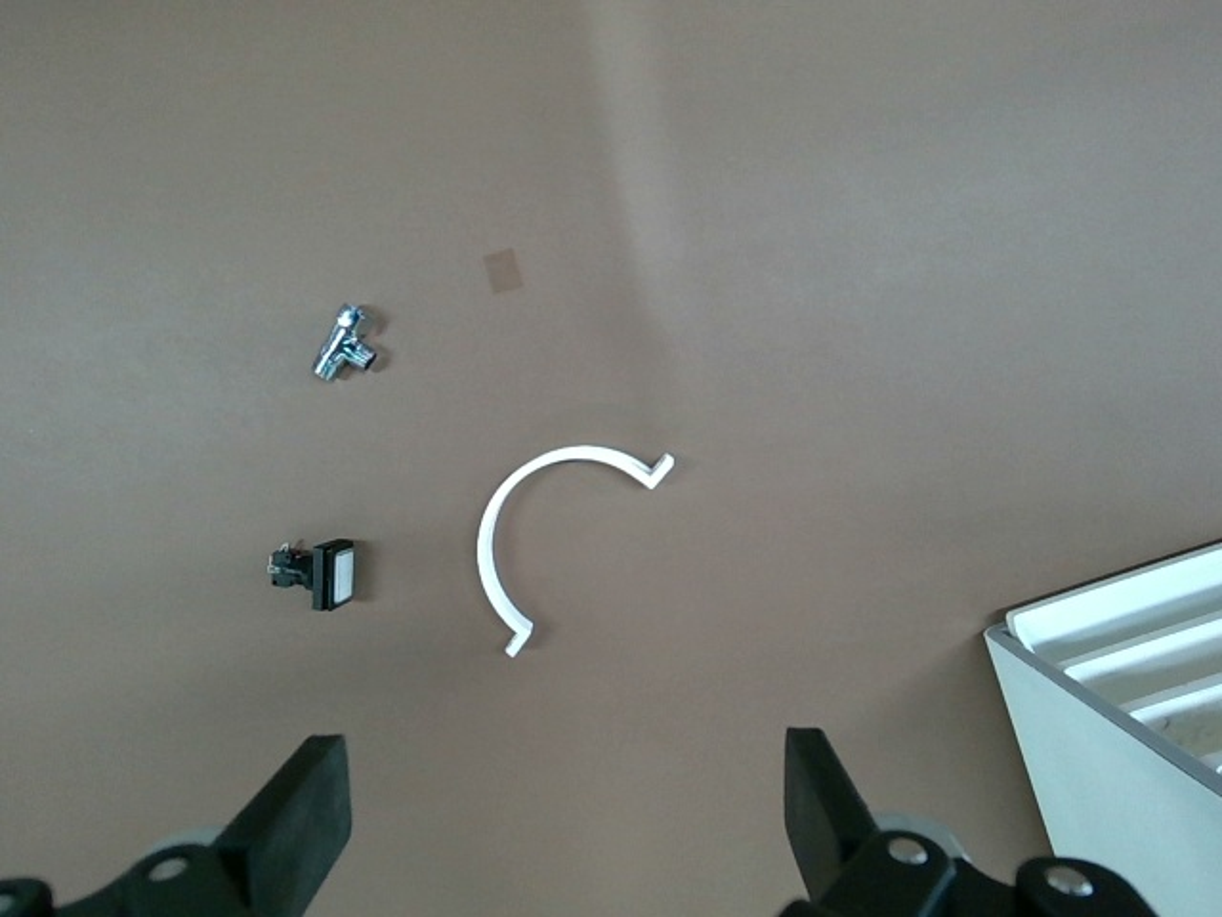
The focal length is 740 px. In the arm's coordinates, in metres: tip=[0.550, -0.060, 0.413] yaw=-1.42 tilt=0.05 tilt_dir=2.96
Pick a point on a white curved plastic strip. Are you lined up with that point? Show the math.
White curved plastic strip: pixel (646, 476)
Going straight down, the gripper lands at: (612, 475)
Gap right in the picture ≈ 0.026 m
Gap up in the picture ≈ 0.000 m
Picture right, in the arm's axes = (cos(yaw), sin(yaw)) = (cos(-1.42), sin(-1.42)) = (0.150, -0.989)
Picture up, in the arm's axes = (-sin(yaw), cos(yaw)) = (0.989, 0.150)
Move = gap right · picture right + gap up · picture up = 0.026 · (0.150, -0.989) + 0.000 · (0.989, 0.150) = (0.004, -0.026) m
New position = tip + move = (0.550, -0.060) + (0.004, -0.026) = (0.554, -0.086) m
Length of the move = √(0.004² + (-0.026)²) = 0.026 m
Lined up (within 0.02 m)? 0.026 ≥ 0.02, so no
